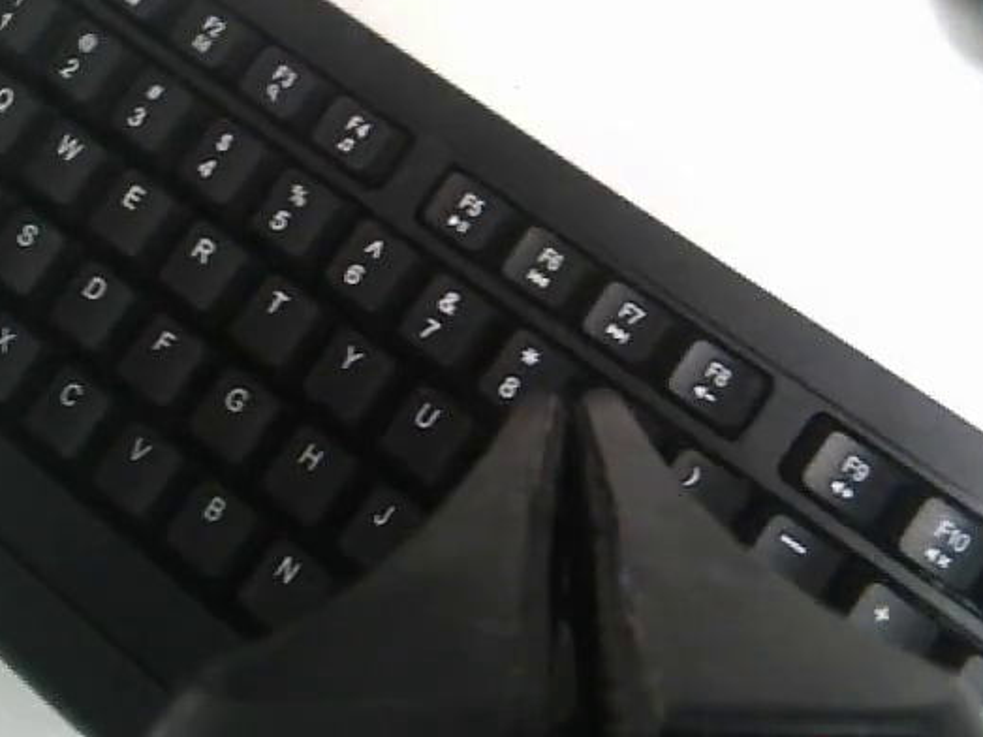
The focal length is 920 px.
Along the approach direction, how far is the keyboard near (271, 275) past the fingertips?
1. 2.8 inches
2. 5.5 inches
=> 1
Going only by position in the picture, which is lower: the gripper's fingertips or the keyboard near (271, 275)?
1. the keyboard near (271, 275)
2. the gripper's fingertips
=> 2
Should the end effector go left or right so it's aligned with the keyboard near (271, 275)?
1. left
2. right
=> 1
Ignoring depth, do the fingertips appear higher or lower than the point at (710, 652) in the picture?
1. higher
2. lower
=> 1
